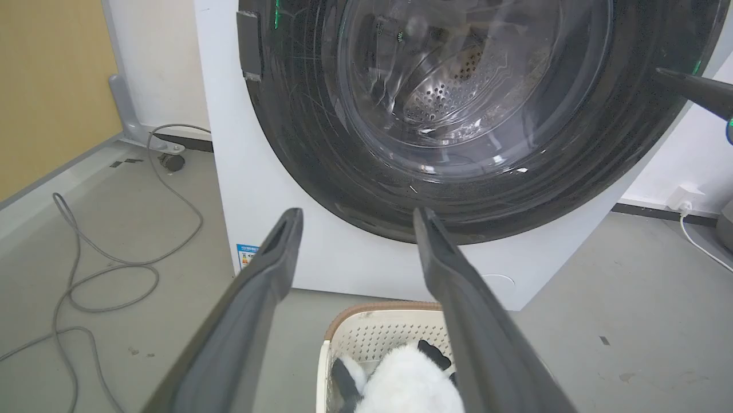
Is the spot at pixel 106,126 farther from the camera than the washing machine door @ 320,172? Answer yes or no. yes
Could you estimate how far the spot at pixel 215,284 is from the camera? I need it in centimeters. The camera is 58.3 cm from the spot at pixel 215,284.
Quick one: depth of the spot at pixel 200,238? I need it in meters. Estimated at 0.672 m.
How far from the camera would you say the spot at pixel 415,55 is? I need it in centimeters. Close to 34.9 cm.
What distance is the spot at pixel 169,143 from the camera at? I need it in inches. The spot at pixel 169,143 sits about 35.0 in away.
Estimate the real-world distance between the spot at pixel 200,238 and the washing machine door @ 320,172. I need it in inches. I'd say 18.8 in.
